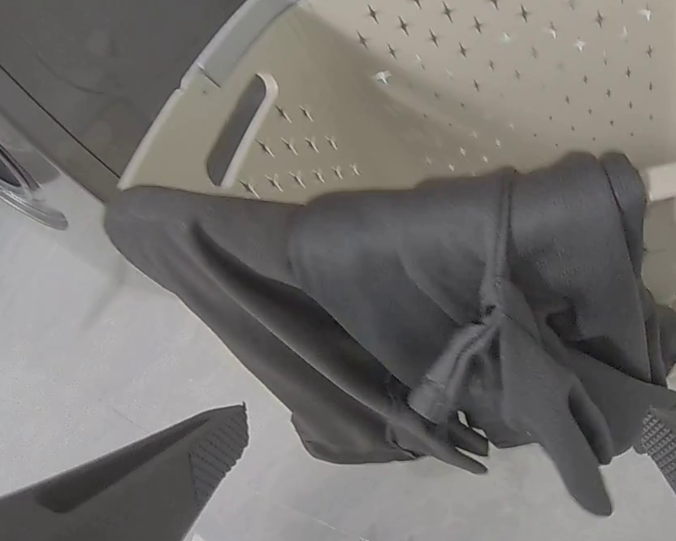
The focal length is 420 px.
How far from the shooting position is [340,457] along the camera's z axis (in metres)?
0.35

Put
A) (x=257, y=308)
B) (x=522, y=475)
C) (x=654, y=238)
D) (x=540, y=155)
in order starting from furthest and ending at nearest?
1. (x=540, y=155)
2. (x=522, y=475)
3. (x=257, y=308)
4. (x=654, y=238)

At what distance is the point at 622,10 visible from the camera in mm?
240

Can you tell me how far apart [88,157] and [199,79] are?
0.585 ft

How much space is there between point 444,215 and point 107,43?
1.356 ft

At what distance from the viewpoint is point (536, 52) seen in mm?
304

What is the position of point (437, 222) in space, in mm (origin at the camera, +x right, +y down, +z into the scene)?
(31, -15, 128)

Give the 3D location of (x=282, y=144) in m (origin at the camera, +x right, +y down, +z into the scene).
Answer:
(-0.048, -0.102, 0.339)

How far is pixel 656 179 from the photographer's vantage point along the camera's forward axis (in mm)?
104

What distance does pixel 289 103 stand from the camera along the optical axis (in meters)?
0.34

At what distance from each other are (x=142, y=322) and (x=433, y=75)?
0.71 metres

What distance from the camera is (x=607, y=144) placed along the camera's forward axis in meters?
0.36

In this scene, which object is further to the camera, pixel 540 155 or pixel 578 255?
pixel 540 155

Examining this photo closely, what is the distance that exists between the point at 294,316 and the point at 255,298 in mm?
19

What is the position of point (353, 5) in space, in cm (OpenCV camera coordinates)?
(0.5, -22.0, 31.2)

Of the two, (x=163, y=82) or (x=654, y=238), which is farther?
(x=163, y=82)

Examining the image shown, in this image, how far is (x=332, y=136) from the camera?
38.4 centimetres

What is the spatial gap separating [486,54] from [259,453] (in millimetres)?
524

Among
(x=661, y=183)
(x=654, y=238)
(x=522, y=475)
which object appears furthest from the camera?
(x=522, y=475)

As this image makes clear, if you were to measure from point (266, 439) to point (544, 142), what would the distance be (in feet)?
1.59

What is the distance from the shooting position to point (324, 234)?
158 mm

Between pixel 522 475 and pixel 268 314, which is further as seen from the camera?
pixel 522 475

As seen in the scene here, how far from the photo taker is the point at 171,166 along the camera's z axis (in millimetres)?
250
